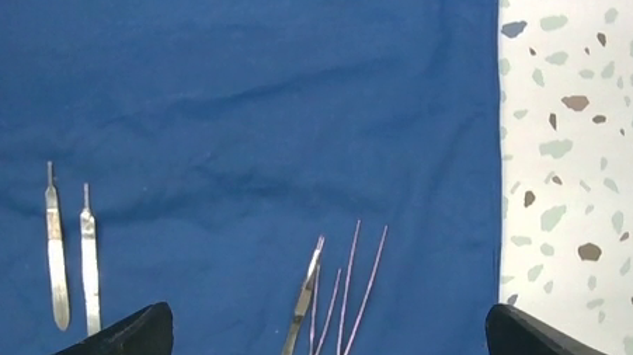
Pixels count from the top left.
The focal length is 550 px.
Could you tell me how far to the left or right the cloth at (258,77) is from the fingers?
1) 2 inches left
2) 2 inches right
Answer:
1) 2 inches left
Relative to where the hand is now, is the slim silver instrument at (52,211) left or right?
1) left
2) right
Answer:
1) left
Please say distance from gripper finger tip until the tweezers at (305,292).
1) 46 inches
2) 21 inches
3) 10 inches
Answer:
3) 10 inches
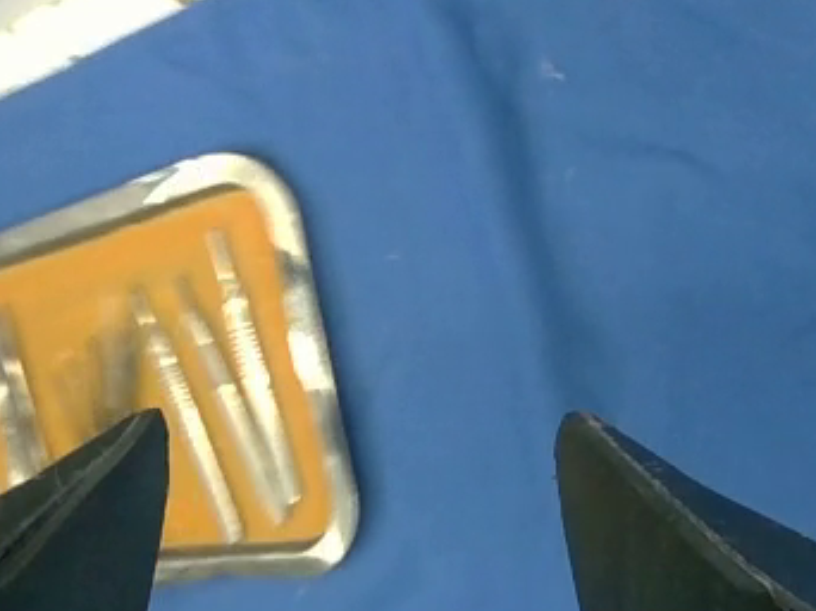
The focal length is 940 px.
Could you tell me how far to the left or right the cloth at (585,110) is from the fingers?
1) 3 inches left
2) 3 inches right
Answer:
2) 3 inches right
